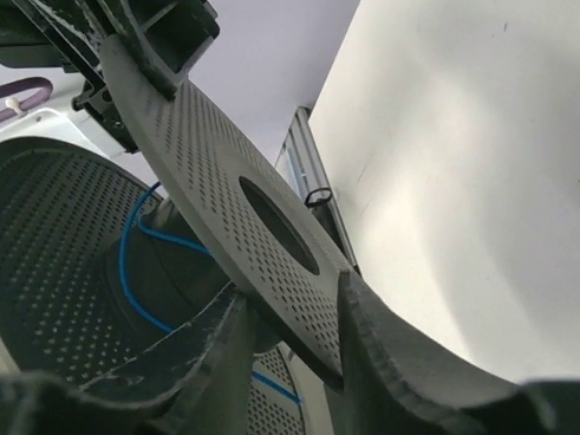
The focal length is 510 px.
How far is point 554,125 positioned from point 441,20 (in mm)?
190

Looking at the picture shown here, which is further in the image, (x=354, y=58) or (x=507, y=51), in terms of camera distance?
(x=354, y=58)

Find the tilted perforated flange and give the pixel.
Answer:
[226, 183]

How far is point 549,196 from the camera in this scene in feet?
1.053

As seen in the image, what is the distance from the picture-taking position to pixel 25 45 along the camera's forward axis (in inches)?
12.81

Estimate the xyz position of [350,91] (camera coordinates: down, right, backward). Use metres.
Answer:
(-0.156, 0.075, -0.633)

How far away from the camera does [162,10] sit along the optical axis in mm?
239

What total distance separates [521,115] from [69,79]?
0.327 meters

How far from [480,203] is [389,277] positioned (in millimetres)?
131

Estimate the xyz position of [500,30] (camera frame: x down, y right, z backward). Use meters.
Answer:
(-0.145, 0.163, -0.389)

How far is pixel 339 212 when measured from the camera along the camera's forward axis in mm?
609

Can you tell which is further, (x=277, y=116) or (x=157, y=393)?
(x=277, y=116)

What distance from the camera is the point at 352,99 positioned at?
625 millimetres

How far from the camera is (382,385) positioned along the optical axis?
0.068m

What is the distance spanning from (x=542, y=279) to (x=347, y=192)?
0.300m

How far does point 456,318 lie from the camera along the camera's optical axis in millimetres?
386

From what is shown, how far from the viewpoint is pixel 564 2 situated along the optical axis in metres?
0.333
